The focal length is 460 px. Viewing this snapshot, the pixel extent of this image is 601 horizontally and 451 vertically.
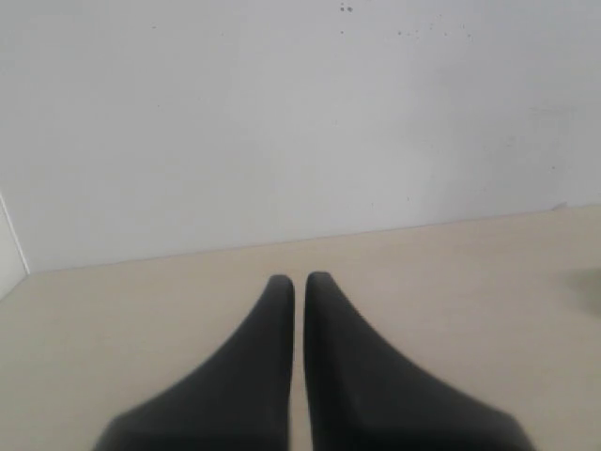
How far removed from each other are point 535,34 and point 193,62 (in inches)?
17.65

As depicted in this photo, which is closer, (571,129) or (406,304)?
(406,304)

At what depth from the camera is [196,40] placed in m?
0.611

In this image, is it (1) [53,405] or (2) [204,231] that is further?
(2) [204,231]

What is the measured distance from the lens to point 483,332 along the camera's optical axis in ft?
1.506

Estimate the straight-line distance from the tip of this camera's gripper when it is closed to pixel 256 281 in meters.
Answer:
0.501

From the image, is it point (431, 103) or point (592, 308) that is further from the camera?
point (431, 103)

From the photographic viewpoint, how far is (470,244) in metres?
0.633

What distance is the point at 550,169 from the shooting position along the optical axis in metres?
0.673

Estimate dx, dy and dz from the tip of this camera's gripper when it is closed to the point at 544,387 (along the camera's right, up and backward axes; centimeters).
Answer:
(20.1, -11.9, -26.5)

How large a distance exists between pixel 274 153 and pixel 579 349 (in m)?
0.429

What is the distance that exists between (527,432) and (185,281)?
442mm

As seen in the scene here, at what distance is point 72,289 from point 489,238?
58.8cm

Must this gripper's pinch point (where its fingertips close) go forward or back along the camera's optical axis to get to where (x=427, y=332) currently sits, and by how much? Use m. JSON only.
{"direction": "forward", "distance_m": 0.350}

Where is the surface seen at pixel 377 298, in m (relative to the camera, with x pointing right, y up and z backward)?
(0.091, -0.109, -0.538)

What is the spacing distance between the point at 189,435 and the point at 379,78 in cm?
62.1

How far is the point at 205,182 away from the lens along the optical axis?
2.238 ft

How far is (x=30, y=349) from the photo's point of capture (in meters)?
0.529

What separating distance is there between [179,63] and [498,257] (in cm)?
48.6

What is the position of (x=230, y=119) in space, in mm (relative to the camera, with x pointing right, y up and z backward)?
(-95, 119, -648)

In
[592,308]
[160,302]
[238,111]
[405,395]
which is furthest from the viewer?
[238,111]

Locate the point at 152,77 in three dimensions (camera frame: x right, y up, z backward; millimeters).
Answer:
(-197, 172, -628)

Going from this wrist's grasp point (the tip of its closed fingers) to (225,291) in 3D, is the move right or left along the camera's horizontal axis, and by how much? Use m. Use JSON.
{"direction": "left", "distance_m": 0.096}

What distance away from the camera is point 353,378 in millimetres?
69

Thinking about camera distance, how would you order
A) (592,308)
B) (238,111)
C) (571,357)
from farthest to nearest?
(238,111)
(592,308)
(571,357)

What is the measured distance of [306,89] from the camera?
2.077 feet

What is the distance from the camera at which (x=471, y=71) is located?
0.623m
